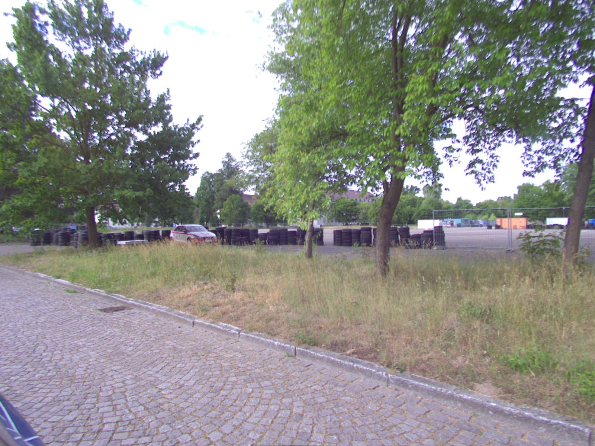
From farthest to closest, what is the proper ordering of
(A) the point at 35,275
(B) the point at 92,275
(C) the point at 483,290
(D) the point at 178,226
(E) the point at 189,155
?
(D) the point at 178,226, (E) the point at 189,155, (A) the point at 35,275, (B) the point at 92,275, (C) the point at 483,290

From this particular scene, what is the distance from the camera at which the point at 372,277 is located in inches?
315

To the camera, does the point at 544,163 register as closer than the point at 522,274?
No

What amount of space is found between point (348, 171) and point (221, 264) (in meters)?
5.61

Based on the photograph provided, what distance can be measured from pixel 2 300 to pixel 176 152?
1226 cm

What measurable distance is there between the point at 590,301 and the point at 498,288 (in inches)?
57.4

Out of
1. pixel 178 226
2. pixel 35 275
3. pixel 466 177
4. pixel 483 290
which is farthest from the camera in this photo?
pixel 178 226

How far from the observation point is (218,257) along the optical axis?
10.4m

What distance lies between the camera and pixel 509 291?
5621 millimetres

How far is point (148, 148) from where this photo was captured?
18.2 m

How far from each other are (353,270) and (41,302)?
7.13m

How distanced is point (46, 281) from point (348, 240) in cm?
1552

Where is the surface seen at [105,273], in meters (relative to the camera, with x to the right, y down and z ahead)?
(-5.11, 1.29, 9.82)

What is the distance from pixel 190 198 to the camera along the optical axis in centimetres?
2153

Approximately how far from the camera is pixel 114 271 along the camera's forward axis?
1040cm

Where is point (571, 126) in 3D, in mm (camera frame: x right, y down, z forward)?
(5014, -1726, 6824)

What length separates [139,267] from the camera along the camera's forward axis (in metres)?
9.76

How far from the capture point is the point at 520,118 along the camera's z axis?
17.4 ft

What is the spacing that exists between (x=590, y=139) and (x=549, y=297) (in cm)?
241

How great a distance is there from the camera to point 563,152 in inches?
285

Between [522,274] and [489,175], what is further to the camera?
[489,175]

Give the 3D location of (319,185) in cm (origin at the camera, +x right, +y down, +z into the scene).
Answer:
(35, -57, 583)

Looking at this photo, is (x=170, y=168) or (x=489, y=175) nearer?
(x=489, y=175)
